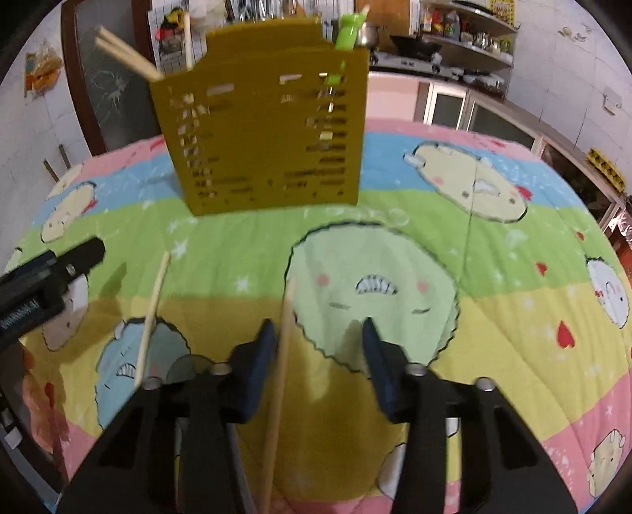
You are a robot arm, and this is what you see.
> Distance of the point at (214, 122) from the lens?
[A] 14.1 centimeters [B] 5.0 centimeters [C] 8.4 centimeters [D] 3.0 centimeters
A
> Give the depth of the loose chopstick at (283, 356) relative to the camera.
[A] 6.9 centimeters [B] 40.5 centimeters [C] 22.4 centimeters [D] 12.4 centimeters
D
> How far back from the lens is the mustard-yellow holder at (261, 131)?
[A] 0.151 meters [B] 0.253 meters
A
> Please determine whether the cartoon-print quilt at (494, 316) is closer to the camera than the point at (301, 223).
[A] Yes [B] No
A
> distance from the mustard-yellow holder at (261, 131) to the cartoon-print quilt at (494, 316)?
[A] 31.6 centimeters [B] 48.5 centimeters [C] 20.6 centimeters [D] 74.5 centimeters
C
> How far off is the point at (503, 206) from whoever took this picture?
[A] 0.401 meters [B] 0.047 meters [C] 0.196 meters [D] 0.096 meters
C
